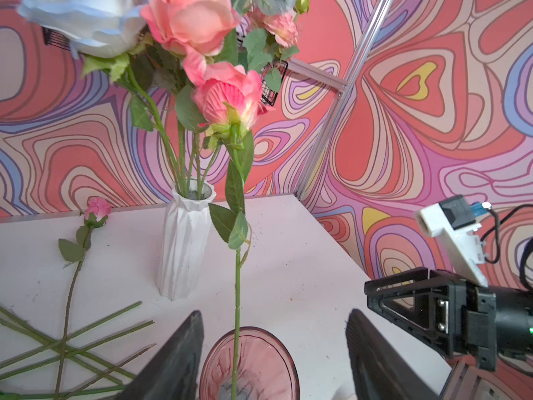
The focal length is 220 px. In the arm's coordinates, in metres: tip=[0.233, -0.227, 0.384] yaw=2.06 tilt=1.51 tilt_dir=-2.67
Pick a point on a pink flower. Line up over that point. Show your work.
Pink flower: at (188, 24)
Spot straight below the gripper: below the picture
Offset right in the picture ≈ -0.102 m
Offset up in the picture ≈ 0.161 m
Picture right, in the arm's axes = (cos(yaw), sin(yaw)) = (cos(2.06), sin(2.06)) = (-0.470, 0.883)
Picture up, in the arm's axes = (-sin(yaw), cos(yaw)) = (-0.883, -0.470)
Move = offset right × picture right + offset up × picture up = -0.102 × (-0.470, 0.883) + 0.161 × (-0.883, -0.470) = (-0.094, -0.166) m
Goal = tip + move = (0.233, -0.227) + (-0.094, -0.166) = (0.139, -0.393) m
Length of the move = √((-0.094)² + (-0.166)²) = 0.191 m
Lined up before moving (within 0.02 m)? 0.191 ≥ 0.02, so no
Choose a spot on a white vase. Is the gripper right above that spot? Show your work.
White vase: at (188, 217)
Spot straight below the gripper: below the picture
Offset right in the picture ≈ -0.088 m
Offset up in the picture ≈ 0.244 m
Picture right, in the arm's axes = (cos(yaw), sin(yaw)) = (cos(2.06), sin(2.06)) = (-0.470, 0.883)
Picture up, in the arm's axes = (-sin(yaw), cos(yaw)) = (-0.883, -0.470)
Move = offset right × picture right + offset up × picture up = -0.088 × (-0.470, 0.883) + 0.244 × (-0.883, -0.470) = (-0.174, -0.192) m
Goal = tip + move = (0.233, -0.227) + (-0.174, -0.192) = (0.059, -0.419) m
Length of the move = √((-0.174)² + (-0.192)²) = 0.259 m
Lined up (within 0.02 m)? 0.259 ≥ 0.02, so no
